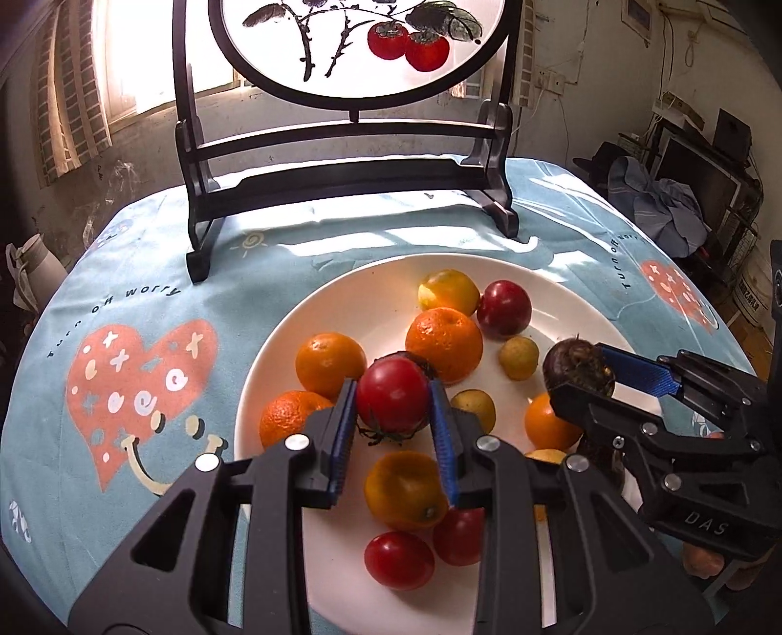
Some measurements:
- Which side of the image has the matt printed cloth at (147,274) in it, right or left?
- Left
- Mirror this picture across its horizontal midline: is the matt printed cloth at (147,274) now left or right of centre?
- Left
